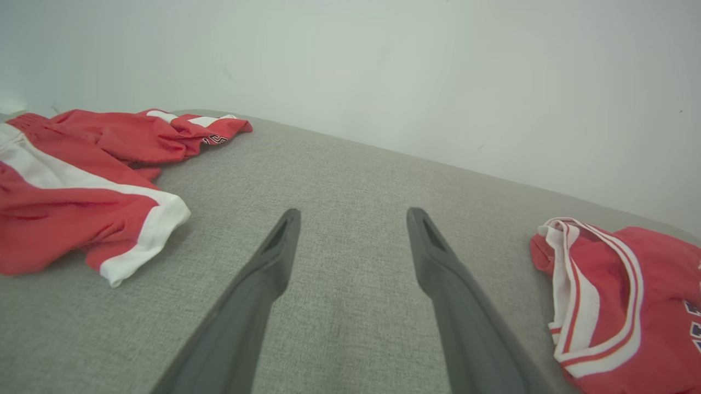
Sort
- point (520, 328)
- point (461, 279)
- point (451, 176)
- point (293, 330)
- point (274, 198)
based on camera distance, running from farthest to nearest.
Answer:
point (451, 176)
point (274, 198)
point (520, 328)
point (293, 330)
point (461, 279)

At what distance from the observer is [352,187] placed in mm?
301

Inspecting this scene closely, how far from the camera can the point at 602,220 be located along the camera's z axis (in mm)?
386

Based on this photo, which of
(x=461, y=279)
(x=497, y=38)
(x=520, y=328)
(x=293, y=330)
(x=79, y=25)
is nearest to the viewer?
(x=461, y=279)

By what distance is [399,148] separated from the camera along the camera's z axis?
61.8 cm

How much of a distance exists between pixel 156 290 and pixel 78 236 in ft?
0.188

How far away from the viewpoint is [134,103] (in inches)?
24.21

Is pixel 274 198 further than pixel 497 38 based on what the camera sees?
No

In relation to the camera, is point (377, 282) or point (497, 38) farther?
point (497, 38)

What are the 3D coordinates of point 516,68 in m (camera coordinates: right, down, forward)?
(0.332, -0.276, 0.510)

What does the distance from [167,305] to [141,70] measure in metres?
0.657

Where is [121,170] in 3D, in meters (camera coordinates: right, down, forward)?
(-0.188, -0.030, 0.210)

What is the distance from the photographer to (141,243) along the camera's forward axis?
0.547ft

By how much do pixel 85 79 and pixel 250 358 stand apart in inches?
34.40

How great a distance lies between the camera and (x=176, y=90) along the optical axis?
0.591 m

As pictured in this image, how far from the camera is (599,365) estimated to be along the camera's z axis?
0.167 meters

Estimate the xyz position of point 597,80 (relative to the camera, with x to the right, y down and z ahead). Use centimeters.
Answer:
(50.1, -25.6, 50.5)

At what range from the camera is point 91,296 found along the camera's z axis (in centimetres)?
15.8

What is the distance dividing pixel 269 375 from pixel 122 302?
10.4 centimetres

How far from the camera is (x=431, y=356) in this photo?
17.0 centimetres

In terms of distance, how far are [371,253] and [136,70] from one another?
705mm

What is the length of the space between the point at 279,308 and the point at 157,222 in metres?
0.098
